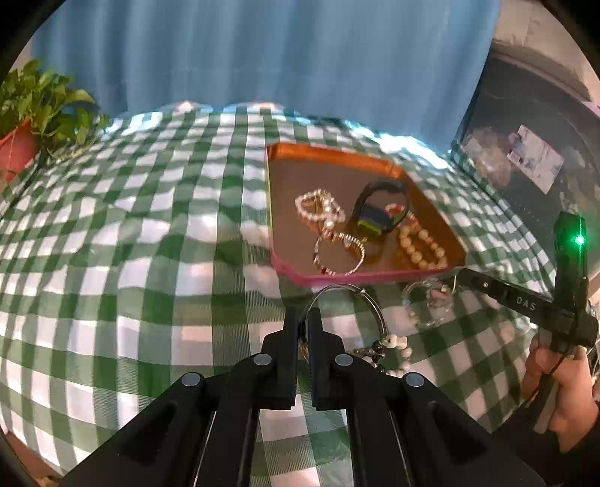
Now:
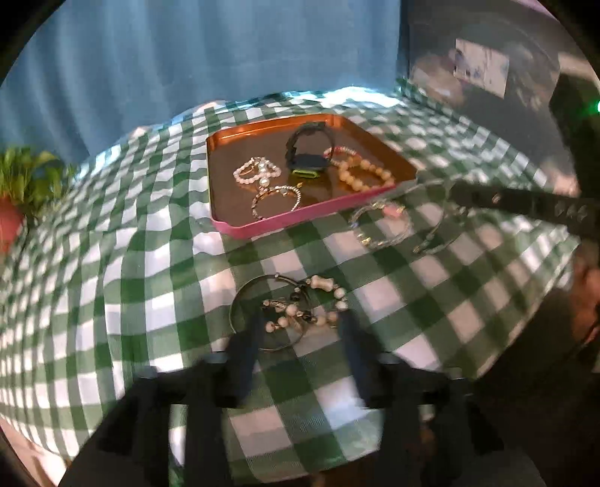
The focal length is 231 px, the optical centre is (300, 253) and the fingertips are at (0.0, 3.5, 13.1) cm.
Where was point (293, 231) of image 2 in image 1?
[355, 294]
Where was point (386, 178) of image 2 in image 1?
[440, 257]
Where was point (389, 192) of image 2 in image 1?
[442, 273]
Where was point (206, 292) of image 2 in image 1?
[254, 339]
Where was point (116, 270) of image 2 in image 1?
[139, 275]
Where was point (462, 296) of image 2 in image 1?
[478, 384]
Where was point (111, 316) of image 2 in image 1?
[126, 333]
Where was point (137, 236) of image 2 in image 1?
[172, 238]
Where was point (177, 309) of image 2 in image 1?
[216, 350]
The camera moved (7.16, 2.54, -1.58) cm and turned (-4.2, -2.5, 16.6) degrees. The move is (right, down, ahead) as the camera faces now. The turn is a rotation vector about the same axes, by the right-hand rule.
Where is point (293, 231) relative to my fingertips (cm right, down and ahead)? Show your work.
Match in image 1: (355, 294)
Lens distortion: small
With the camera's turn undone = (355, 294) rotated by (4.2, 2.5, -16.6) degrees = (372, 258)
Parallax in x = 372 - 293 = 79 px
Pixels from centre = 372 - 300 = 72 px
Depth = (focal length · move right - pixels from centre · move ahead) / parallax = (231 · 7.16 - 72 · (-1.58)) / 79 = (1653.96 - (-113.76)) / 79 = 1767.72 / 79 = 22.4 cm
Right of the camera = (x - centre x) · depth / focal length = (293 - 300) · 22.4 / 231 = -0.7 cm
Down from the camera = (y - centre y) · depth / focal length = (231 - 253) · 22.4 / 231 = -2.1 cm
Offset = (right, down, depth) - fingertips = (-0.7, -2.1, 22.4) - (0.0, 3.5, 13.1) = (-0.7, -5.6, 9.3) cm
Would closing now pinch that exact spot? no
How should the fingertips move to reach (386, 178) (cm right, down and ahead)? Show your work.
Match in image 1: (440, 257)
Lens distortion: too large to triangulate
Depth by eye ≈ 25.8 cm
Right of the camera ≈ 10.4 cm
Down from the camera ≈ -9.1 cm
Offset = (right, down, depth) - fingertips = (10.4, -9.1, 25.8) - (0.0, 3.5, 13.1) = (10.4, -12.6, 12.7) cm
Would closing now pinch that exact spot? no
